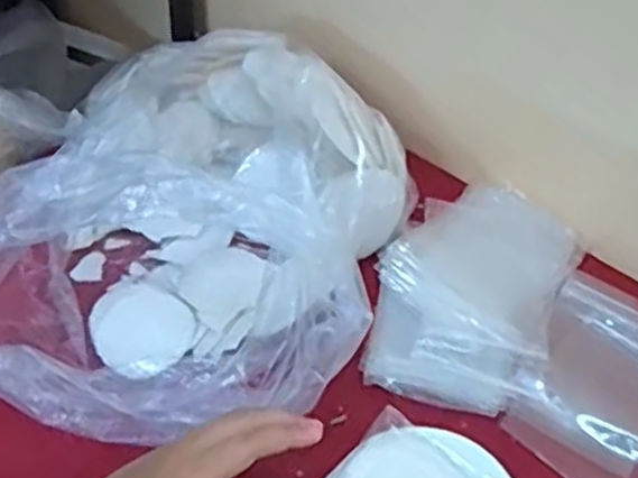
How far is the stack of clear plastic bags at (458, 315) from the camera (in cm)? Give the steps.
Endpoints: (504, 188), (431, 404)
Actual size ≈ 18.5 cm
Size in the image = √((504 - 431)² + (404 - 188)²) = 228 px
Focal length ≈ 800 px
Distance from the camera = focal length × actual size / size in the image = 800 × 18.5 / 228 = 64.9 cm
